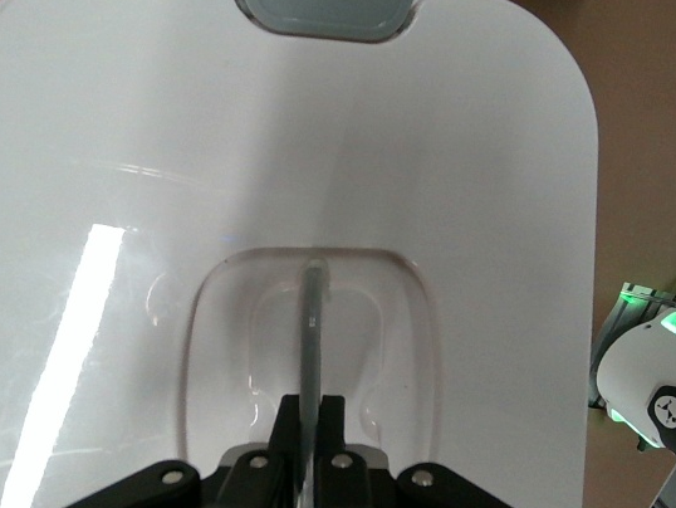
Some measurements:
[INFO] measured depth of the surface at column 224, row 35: 164 millimetres
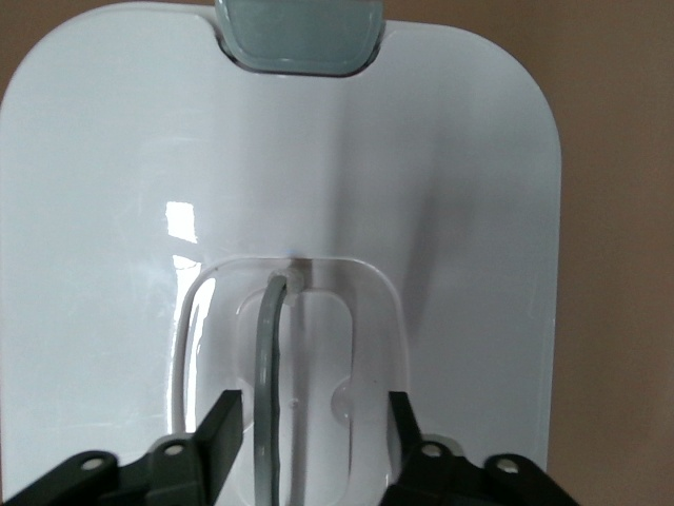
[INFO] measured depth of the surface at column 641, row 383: 353 millimetres
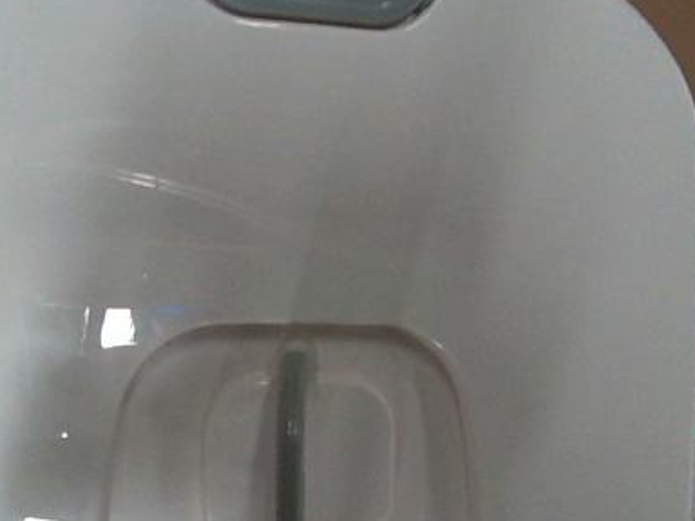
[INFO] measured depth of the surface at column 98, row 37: 164 millimetres
